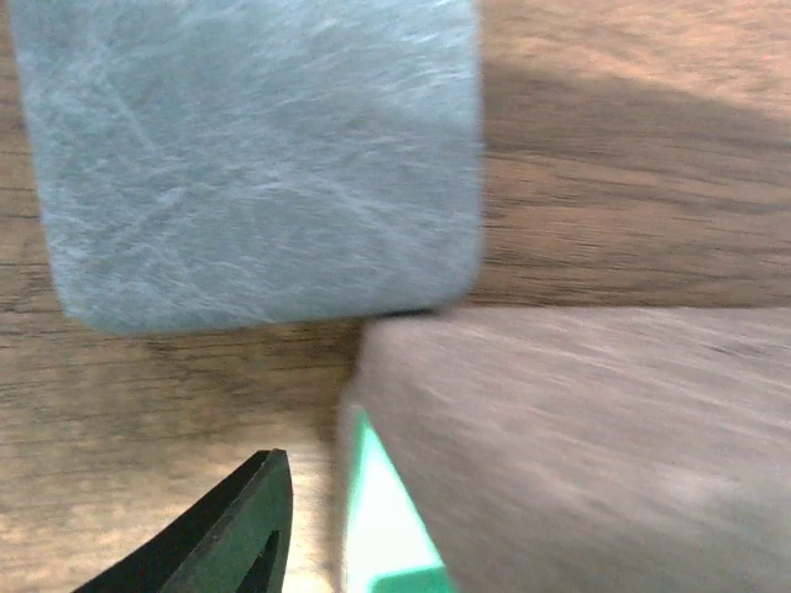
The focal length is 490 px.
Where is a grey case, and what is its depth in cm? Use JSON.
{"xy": [251, 161], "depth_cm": 7.0}
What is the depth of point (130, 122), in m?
0.065
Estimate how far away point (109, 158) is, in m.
0.065
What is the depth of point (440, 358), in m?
0.082
